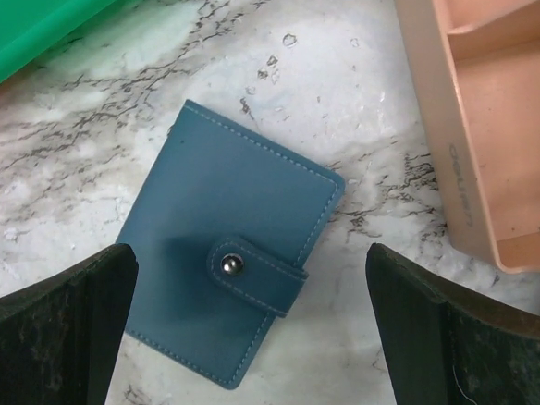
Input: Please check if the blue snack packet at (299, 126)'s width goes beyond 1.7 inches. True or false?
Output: No blue snack packet visible
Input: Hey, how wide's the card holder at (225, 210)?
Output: 3.2 inches
